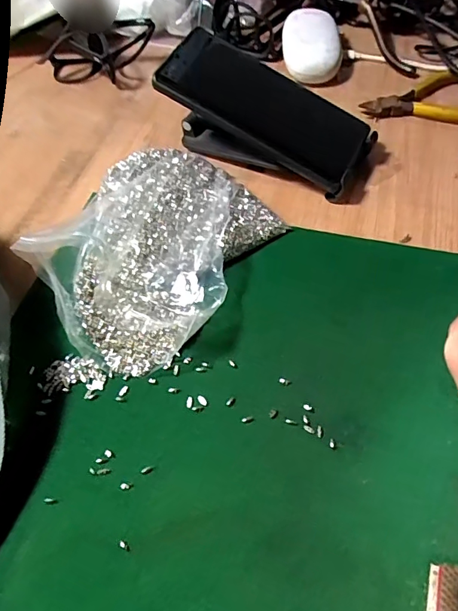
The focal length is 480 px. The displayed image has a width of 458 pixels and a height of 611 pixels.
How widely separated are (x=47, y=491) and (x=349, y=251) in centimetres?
25.0

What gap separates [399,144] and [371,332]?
185mm

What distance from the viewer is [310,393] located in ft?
0.939

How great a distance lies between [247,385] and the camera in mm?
291

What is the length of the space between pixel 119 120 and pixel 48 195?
10.7 centimetres

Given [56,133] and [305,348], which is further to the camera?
[56,133]

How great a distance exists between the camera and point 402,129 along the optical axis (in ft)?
1.345

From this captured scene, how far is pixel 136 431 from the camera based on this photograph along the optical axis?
283 millimetres

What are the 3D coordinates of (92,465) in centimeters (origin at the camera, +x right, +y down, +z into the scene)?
(-7.8, 9.2, 27.2)

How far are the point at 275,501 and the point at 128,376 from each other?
0.380 ft

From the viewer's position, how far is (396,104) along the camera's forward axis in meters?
0.417

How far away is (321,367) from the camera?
0.298 metres

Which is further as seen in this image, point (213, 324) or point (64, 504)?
point (213, 324)

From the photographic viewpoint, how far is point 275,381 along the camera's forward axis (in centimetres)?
29.2

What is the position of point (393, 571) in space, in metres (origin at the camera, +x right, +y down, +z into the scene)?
(0.080, 0.130, 0.232)

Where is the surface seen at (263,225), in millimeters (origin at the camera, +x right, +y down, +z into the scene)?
(25, -59, 348)

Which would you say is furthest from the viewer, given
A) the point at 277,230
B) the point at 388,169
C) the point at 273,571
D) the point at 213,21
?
the point at 213,21

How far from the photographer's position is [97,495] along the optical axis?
0.263m

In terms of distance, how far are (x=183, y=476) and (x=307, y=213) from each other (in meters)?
0.217

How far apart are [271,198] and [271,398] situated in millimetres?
176

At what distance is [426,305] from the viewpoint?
0.315 metres

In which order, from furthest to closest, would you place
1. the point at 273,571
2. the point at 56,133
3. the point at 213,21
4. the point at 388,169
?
the point at 213,21 → the point at 56,133 → the point at 388,169 → the point at 273,571

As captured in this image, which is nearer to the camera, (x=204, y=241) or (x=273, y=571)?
(x=273, y=571)
